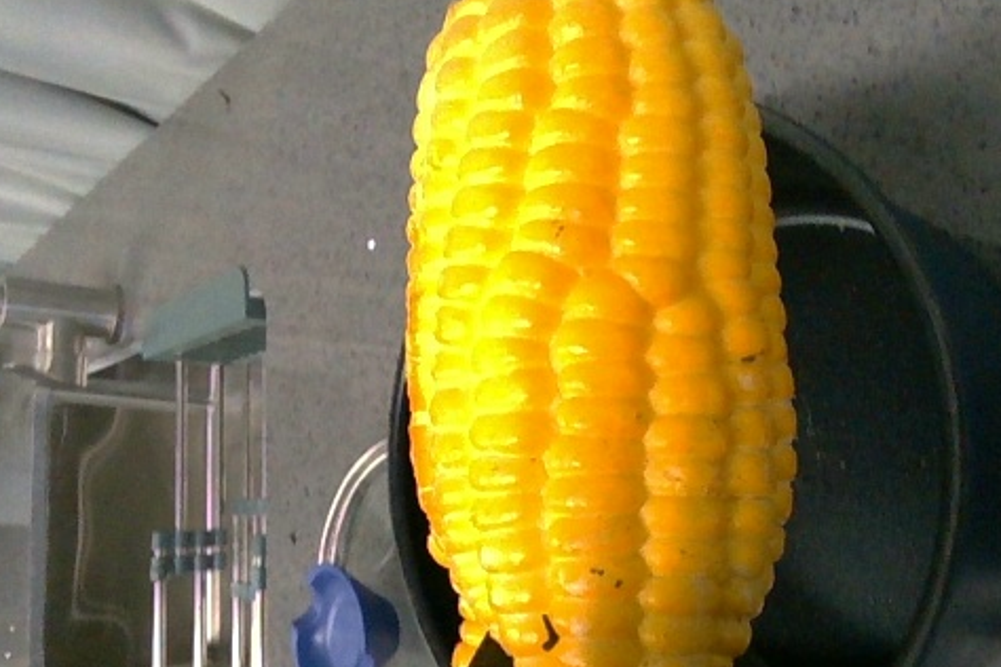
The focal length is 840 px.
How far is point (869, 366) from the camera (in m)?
0.23
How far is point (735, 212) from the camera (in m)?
0.08
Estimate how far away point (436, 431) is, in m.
0.09
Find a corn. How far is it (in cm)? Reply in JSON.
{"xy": [602, 385], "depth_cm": 7.8}
